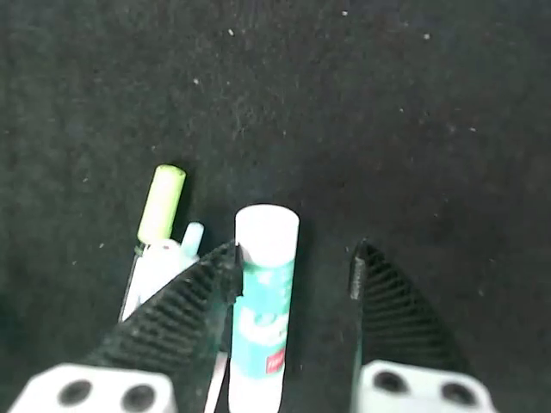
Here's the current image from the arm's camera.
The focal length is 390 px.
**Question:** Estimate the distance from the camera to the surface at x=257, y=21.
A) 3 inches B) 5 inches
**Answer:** B

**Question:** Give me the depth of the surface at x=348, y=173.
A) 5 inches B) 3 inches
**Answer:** A

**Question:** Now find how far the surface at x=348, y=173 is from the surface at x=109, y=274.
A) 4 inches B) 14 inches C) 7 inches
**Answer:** A

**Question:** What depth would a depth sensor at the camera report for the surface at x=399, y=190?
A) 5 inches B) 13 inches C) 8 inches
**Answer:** A

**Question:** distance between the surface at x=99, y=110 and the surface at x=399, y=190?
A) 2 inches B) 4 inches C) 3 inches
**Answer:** B

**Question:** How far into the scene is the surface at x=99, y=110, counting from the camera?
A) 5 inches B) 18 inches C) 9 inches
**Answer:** A

